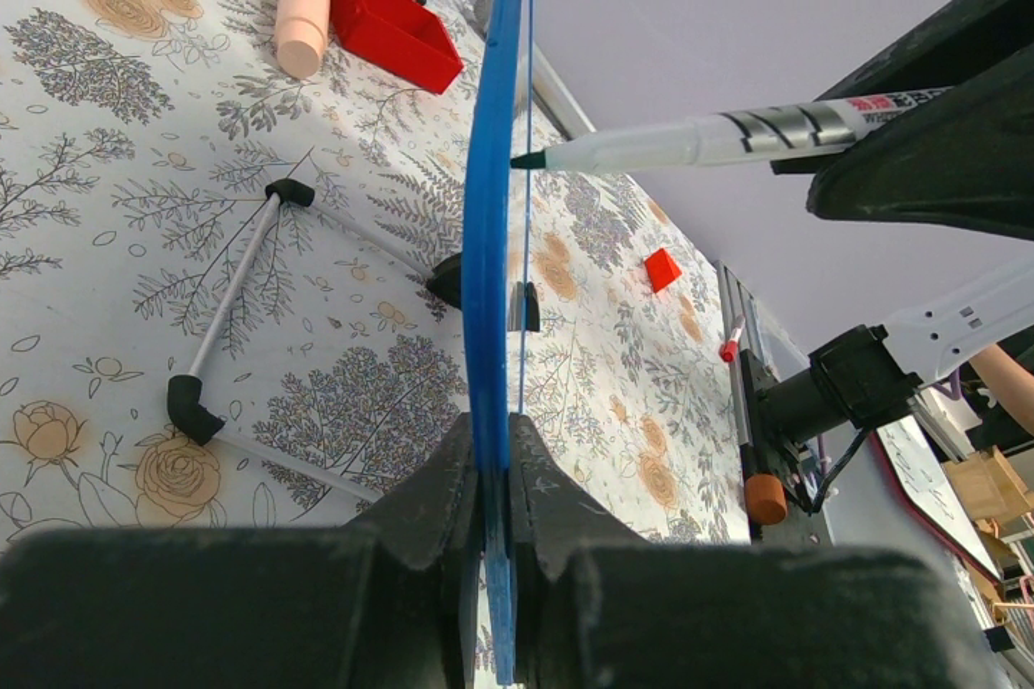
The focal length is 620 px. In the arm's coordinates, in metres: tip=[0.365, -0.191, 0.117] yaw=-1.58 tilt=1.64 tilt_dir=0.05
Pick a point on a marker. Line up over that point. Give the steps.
Marker: pixel (804, 129)
Spot straight below the gripper: (285, 581)
Error right in the image ≈ 0.005 m
Error up in the image ≈ 0.022 m
Image right, in the arm's axes = (cos(yaw), sin(yaw)) = (cos(-1.58), sin(-1.58)) = (-0.009, -1.000)
Image up, in the arm's axes = (-sin(yaw), cos(yaw)) = (1.000, -0.009)
Move = error right × image right + error up × image up = 0.005 × (-0.009, -1.000) + 0.022 × (1.000, -0.009) = (0.022, -0.005) m
Goal = tip + move = (0.365, -0.191) + (0.022, -0.005) = (0.387, -0.196) m
Length of the move = √(0.022² + (-0.005)²) = 0.023 m
Lined up already (within 0.02 m)? 0.023 ≥ 0.02, so no
